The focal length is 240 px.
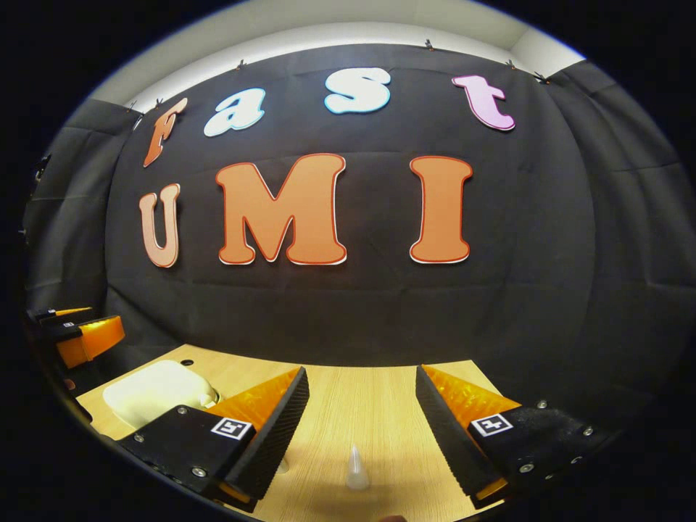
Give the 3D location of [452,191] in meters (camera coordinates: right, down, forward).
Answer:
(0.250, -0.193, 0.497)

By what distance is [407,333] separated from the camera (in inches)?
24.01

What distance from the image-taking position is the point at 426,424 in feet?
1.221

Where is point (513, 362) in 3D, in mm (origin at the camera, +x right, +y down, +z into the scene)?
(535, 368, 541)

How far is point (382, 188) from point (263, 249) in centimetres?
33.6

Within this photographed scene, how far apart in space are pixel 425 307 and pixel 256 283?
463mm

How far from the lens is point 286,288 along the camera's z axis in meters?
0.593

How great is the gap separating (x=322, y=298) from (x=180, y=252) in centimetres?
48.0

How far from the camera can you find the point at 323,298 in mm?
593

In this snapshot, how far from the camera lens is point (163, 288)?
2.051 ft

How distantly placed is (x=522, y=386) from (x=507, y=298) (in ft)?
1.202

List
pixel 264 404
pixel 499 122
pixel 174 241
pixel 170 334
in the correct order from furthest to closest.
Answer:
pixel 170 334
pixel 174 241
pixel 499 122
pixel 264 404

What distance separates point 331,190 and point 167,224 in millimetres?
540

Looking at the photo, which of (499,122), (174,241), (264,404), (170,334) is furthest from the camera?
(170,334)

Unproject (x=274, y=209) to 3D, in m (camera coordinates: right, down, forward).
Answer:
(-0.180, -0.142, 0.536)

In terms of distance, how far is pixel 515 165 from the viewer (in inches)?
18.28

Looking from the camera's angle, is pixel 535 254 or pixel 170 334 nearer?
pixel 535 254

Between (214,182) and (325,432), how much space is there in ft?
2.487

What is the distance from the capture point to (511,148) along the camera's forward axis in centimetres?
45.2

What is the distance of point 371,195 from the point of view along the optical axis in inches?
20.29

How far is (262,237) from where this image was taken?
55.6cm

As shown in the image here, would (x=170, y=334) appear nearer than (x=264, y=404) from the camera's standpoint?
No

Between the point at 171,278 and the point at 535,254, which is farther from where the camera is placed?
the point at 171,278
